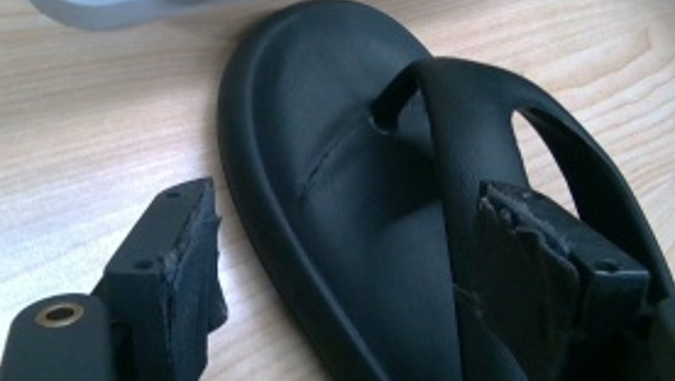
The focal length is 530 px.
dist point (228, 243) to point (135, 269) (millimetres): 105
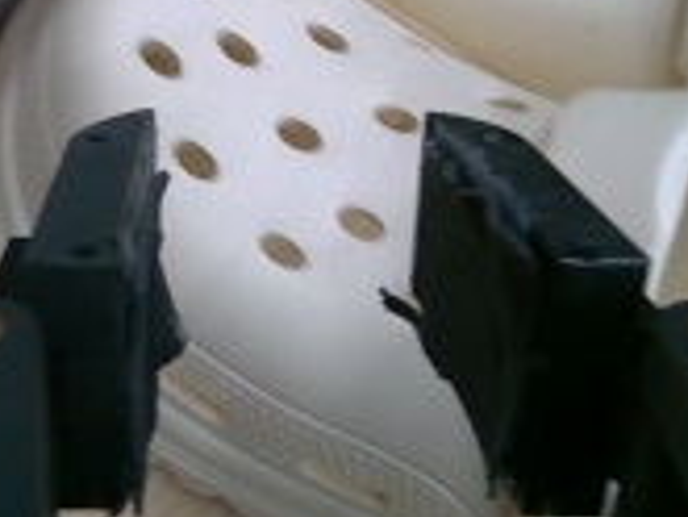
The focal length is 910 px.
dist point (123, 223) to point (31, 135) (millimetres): 105
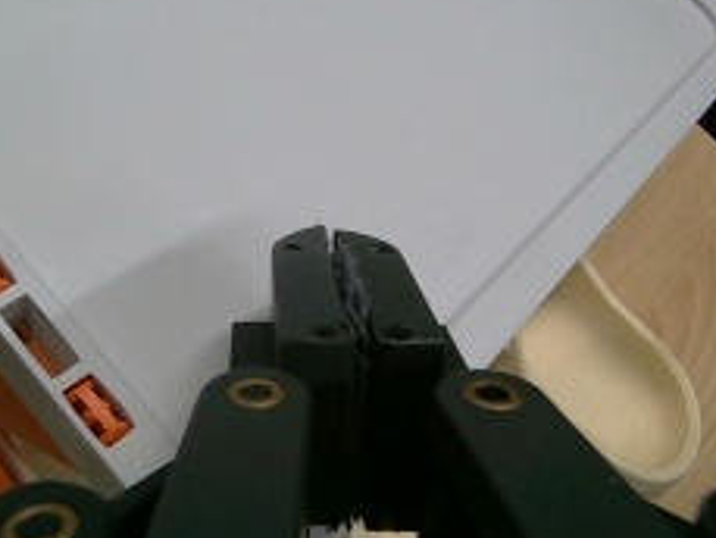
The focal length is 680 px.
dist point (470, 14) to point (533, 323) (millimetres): 226
